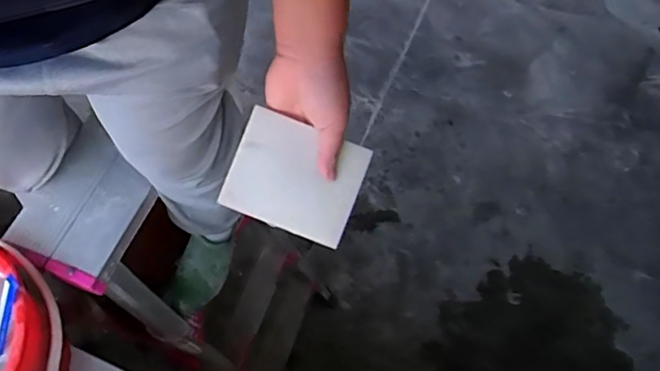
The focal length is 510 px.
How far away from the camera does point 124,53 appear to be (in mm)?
501

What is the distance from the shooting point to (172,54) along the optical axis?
0.511 meters

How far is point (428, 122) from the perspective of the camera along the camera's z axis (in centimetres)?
201.4

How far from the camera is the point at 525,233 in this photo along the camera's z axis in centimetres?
191.0

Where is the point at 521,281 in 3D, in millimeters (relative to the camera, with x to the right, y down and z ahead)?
(696, 347, 1852)

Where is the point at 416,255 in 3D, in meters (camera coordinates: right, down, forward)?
(0.318, 0.256, 1.869)

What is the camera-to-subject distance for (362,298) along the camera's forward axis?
1830 millimetres

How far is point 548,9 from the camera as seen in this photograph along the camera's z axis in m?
2.366

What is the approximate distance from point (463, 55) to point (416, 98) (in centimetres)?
37.3

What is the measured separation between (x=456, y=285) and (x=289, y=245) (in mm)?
778

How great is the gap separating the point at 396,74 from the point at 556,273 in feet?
3.357

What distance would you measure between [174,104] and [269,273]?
0.821m

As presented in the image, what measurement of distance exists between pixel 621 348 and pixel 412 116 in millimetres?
1122

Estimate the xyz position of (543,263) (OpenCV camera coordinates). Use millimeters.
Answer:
(794, 291, 1900)

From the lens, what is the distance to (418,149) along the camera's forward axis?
6.399ft

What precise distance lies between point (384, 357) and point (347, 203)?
4.437 feet

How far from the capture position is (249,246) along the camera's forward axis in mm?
1332

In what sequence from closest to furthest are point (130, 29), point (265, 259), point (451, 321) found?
point (130, 29)
point (265, 259)
point (451, 321)

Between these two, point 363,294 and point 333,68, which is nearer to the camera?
point 333,68

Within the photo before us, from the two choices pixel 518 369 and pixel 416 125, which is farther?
pixel 416 125

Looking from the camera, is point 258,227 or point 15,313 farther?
point 258,227

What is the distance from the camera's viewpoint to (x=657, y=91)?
2253mm

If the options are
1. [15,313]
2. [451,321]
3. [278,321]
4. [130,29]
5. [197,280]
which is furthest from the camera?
[451,321]
